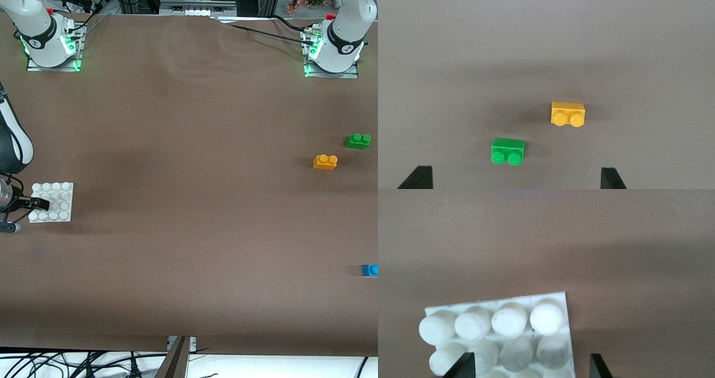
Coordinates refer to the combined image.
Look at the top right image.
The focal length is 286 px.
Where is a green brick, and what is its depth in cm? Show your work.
Location: (508, 151)
Endpoints: (490, 150), (523, 153)
Apparent span = sqrt((523 - 490)^2 + (153 - 150)^2) = 33 px
Real span ≈ 6.4 cm
Depth = focal length * real span / apparent span = 286 * 6.4 / 33 = 55.5 cm
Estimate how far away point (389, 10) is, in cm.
53.2
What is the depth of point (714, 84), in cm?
55.8
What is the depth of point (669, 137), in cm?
58.3
